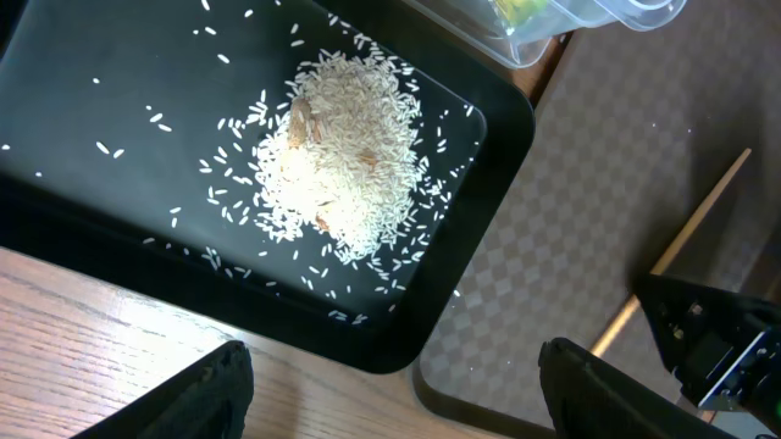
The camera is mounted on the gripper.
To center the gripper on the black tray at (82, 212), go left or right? Left, that's it.
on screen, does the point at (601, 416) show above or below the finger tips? The point at (601, 416) appears below the finger tips in the camera image.
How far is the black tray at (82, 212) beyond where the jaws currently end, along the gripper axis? Something like 0.122 meters.
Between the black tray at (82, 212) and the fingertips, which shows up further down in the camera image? In the camera image, the fingertips appear further down.
